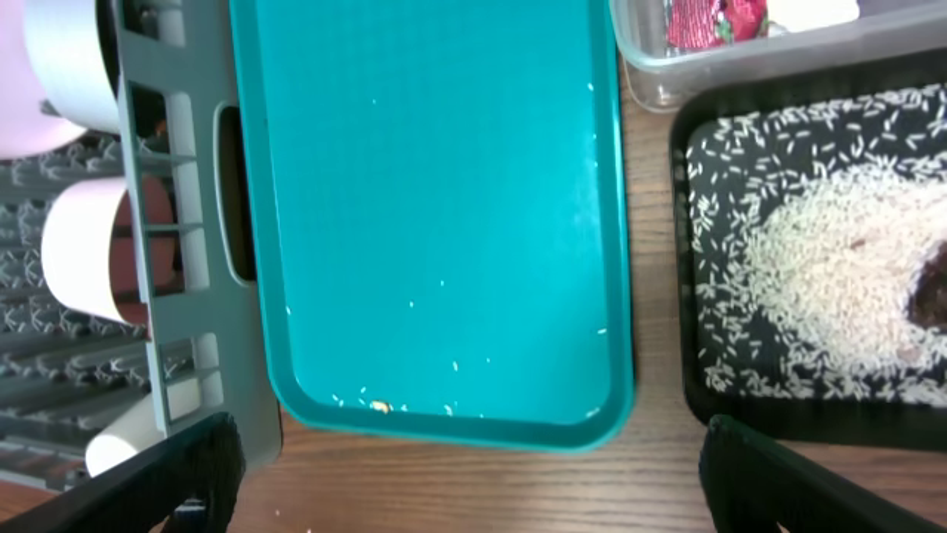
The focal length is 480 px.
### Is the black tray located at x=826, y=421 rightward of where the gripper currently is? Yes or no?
Yes

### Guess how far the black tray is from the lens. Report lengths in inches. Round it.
11 inches or so.

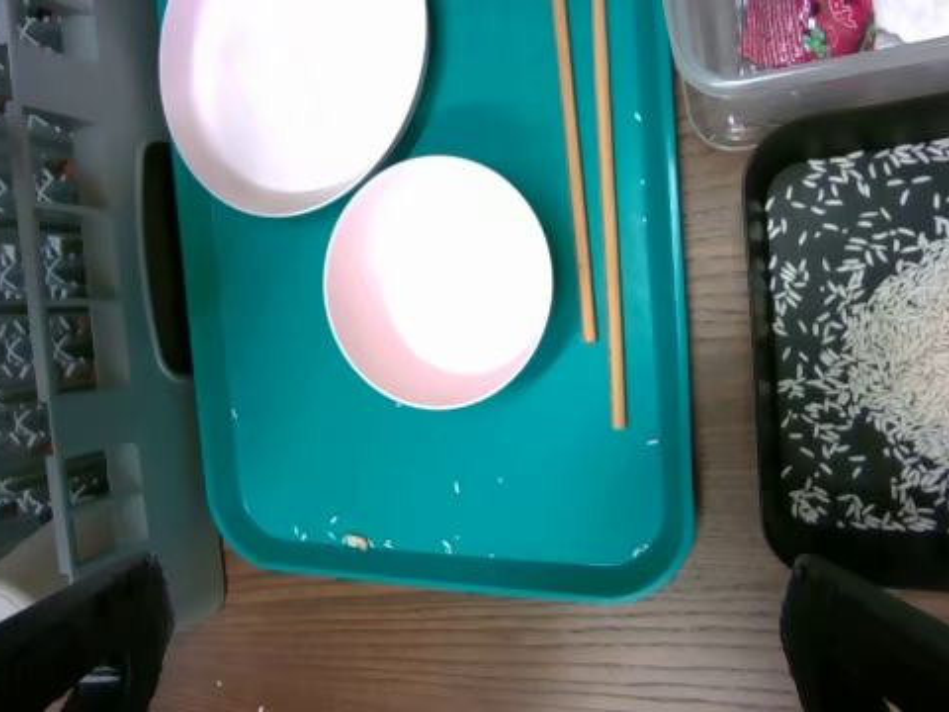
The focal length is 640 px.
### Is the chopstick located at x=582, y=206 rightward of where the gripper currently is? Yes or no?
Yes

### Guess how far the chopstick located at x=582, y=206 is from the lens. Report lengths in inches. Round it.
12 inches or so.

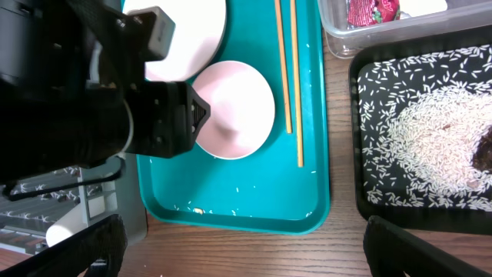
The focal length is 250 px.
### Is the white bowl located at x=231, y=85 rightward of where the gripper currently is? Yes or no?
No

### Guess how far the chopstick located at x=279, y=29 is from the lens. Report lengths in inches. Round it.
12 inches or so.

